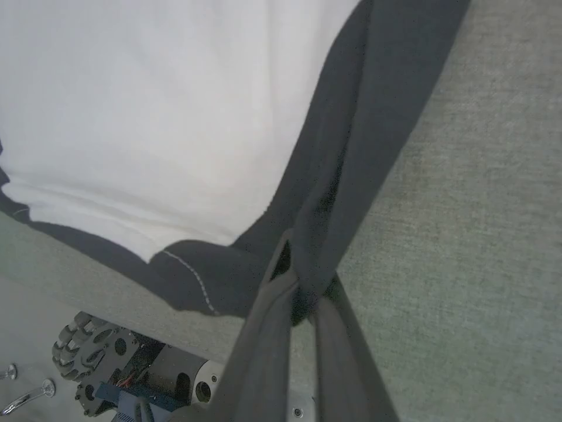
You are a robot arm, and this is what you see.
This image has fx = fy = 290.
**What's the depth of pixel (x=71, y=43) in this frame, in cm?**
14.9 cm

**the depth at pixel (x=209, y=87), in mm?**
128 mm

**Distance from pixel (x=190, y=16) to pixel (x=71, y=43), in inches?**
2.9 in

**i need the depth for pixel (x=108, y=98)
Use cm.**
14.6 cm

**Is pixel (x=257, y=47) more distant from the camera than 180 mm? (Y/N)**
N

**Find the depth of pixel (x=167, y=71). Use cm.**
13.2 cm

